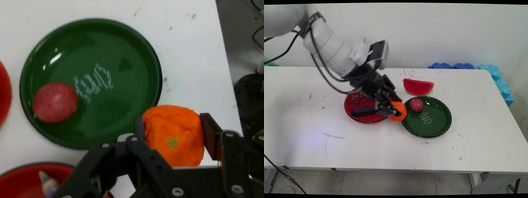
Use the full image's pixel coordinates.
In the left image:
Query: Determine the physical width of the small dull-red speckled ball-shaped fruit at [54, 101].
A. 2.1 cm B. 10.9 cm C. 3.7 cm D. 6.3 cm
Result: D
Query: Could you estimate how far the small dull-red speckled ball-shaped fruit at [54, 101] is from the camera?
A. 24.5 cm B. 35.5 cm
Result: B
